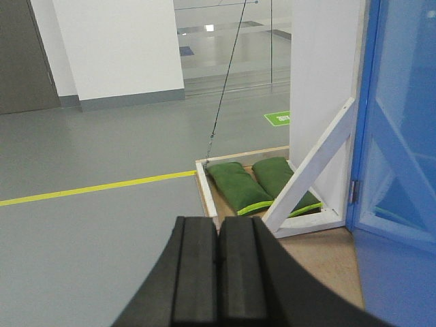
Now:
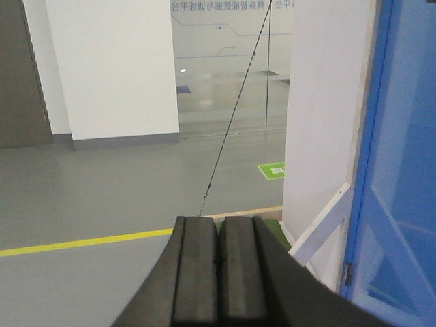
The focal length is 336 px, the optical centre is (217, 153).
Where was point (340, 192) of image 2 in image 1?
[344, 107]
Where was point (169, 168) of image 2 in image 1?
[176, 121]
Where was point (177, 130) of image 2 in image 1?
[182, 86]
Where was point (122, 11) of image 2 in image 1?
out of view
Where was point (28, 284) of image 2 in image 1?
[48, 223]
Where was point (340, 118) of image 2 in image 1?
[344, 32]
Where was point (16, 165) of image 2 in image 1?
[26, 126]
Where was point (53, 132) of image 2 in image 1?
[59, 94]
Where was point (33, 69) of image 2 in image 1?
[34, 30]
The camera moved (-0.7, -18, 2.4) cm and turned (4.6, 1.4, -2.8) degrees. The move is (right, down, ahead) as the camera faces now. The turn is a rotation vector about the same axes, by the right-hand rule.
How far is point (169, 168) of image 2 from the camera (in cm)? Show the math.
Same point in image 1: (176, 121)
Lens distortion: small
Corrected for the turn = (176, 121) rotated by (-4.6, -1.4, 2.8) degrees = (169, 146)
Shift in y = 146 - 168 = -22 px
Pixels from centre = 146 - 153 = -7 px
Depth = (focal length * move down - pixels from centre * move ahead) / shift = (336 * (-18) - (-7) * 2.4) / (-22) = (-6048 - (-16.8)) / (-22) = -6031.2 / (-22) = 274.1 cm
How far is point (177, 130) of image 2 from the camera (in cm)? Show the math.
Same point in image 1: (182, 86)
Lens distortion: small
Corrected for the turn = (182, 86) rotated by (-4.6, -1.4, 2.8) degrees = (177, 112)
Shift in y = 112 - 130 = -18 px
Pixels from centre = 112 - 153 = -41 px
Depth = (focal length * move down - pixels from centre * move ahead) / shift = (336 * (-18) - (-41) * 2.4) / (-18) = (-6048 - (-98.4)) / (-18) = -5949.6 / (-18) = 330.5 cm
